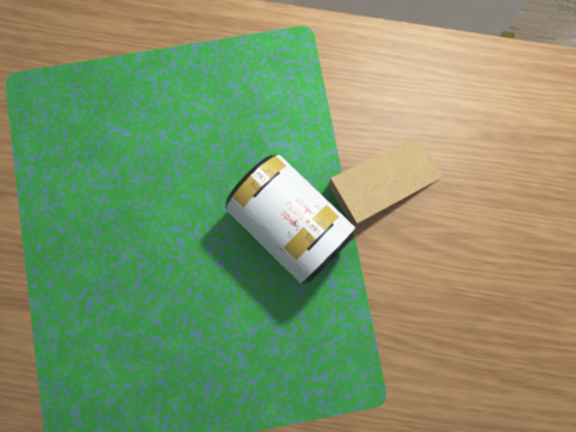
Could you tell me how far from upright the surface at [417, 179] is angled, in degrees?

74

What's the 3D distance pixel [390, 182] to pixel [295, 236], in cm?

13

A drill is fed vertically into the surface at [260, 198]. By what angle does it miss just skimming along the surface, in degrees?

75

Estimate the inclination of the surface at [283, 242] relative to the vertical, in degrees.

51

